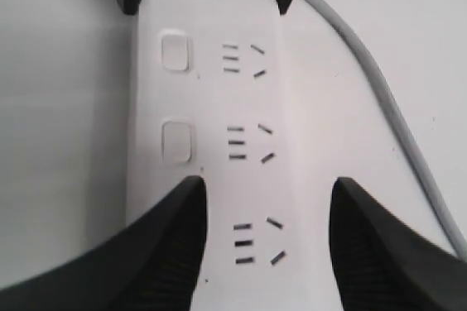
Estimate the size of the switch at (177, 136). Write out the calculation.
Actual span ≈ 1.7 cm
Opposite edges: (177, 122), (177, 164)
Apparent span = 164 - 122 = 42 px
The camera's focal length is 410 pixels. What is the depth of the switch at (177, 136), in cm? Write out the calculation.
Distance from the camera = focal length × actual span / apparent span = 410 × 1.7 / 42 = 16.6 cm
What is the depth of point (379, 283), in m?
0.076
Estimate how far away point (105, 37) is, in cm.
20.1
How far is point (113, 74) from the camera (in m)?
0.195
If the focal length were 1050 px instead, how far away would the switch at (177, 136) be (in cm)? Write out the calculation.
Distance from the camera = focal length × actual span / apparent span = 1050 × 1.7 / 42 = 42.5 cm
